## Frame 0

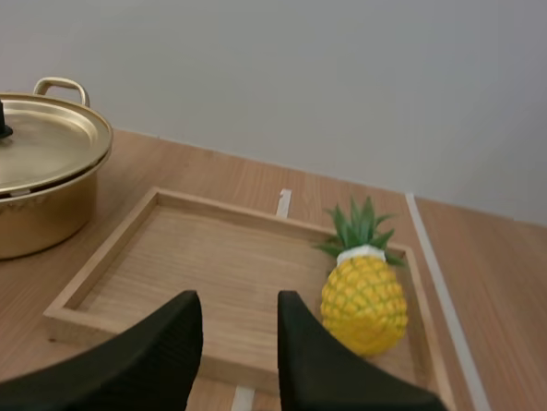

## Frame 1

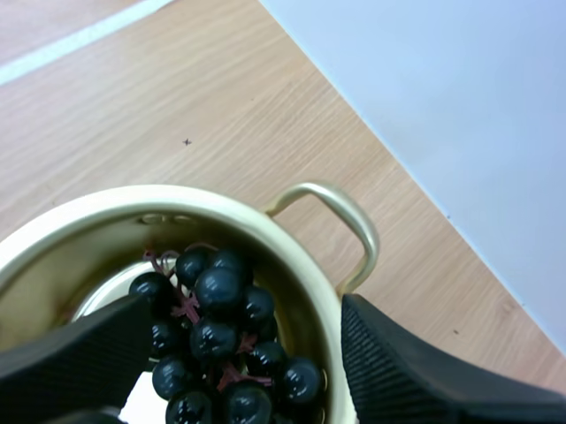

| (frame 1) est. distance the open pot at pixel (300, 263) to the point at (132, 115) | 161 millimetres |
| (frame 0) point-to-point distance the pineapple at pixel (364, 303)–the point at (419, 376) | 79 millimetres |
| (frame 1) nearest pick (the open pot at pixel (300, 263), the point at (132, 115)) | the open pot at pixel (300, 263) |
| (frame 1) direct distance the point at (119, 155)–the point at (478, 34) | 211 millimetres |
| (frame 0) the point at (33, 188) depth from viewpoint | 244 millimetres |
